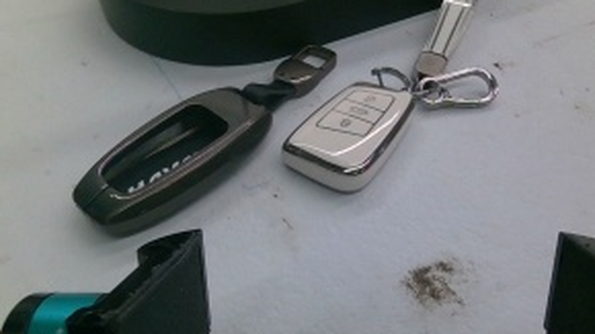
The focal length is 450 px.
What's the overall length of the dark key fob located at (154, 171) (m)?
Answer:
0.083 m.
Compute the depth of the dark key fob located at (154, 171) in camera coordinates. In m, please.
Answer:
0.185 m.
